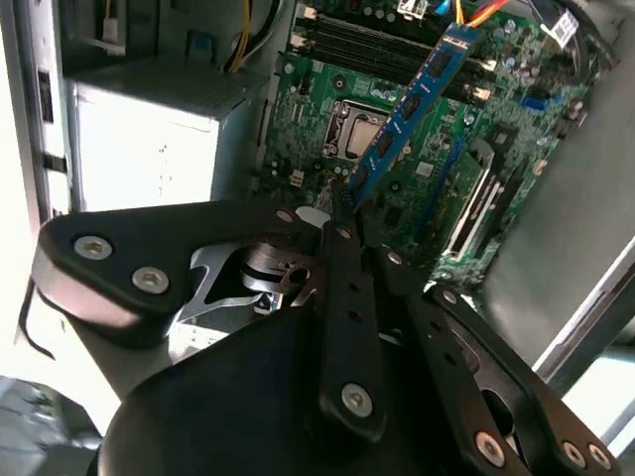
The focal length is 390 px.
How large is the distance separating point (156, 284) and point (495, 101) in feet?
1.078

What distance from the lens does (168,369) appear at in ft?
0.213

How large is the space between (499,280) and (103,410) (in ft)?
1.251

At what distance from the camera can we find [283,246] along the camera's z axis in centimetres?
11.5

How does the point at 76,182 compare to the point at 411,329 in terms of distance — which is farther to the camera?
the point at 76,182

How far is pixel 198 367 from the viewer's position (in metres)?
0.067

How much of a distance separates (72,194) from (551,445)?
253 mm

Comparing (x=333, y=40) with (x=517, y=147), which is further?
(x=517, y=147)

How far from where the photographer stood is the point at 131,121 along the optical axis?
0.690 ft

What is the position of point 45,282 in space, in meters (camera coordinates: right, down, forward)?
(-0.050, 0.009, 0.072)

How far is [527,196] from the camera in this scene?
0.364 metres

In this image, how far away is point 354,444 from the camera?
0.202ft

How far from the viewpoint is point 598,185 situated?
278 mm

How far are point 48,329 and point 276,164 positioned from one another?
0.981 feet

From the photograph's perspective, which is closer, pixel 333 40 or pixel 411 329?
pixel 411 329

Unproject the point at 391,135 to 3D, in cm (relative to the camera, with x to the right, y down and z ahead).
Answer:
(3.0, -3.9, 15.5)

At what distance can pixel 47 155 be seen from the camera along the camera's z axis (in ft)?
0.701

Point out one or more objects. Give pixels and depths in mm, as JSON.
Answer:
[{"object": "green motherboard", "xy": [418, 150], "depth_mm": 349}, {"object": "strip", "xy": [407, 110], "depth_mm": 152}]
